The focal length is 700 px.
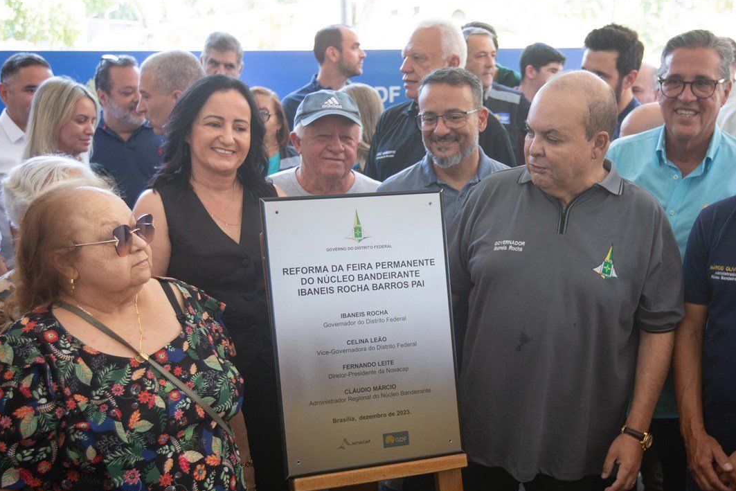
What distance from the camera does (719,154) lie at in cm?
269

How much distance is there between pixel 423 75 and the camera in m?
4.16

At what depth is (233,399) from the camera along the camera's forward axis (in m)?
1.96

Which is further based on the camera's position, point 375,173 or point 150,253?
point 375,173

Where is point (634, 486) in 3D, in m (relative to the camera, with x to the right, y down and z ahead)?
(0.90, 0.82, 2.37)

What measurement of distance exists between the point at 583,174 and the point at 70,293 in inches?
61.3

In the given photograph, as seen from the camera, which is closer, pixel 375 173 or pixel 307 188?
pixel 307 188

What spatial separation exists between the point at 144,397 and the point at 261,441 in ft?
2.51

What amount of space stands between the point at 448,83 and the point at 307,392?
147cm

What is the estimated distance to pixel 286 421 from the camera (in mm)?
2028

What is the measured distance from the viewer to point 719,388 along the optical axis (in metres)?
2.25

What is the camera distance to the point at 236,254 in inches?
92.2

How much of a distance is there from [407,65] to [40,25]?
529 cm

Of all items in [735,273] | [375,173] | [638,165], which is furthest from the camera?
[375,173]

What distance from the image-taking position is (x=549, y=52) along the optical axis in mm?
6233

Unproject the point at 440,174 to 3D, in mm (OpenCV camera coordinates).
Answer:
(304, -299, 2934)

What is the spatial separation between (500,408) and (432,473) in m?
0.31

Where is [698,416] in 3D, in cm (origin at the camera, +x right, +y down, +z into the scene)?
(109, 56, 230)

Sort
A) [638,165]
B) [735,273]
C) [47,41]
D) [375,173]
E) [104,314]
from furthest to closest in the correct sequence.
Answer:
[47,41], [375,173], [638,165], [735,273], [104,314]

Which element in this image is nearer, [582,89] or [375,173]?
[582,89]

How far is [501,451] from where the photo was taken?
7.37 ft

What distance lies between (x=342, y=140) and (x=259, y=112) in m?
0.47

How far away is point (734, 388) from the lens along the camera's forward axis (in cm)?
221
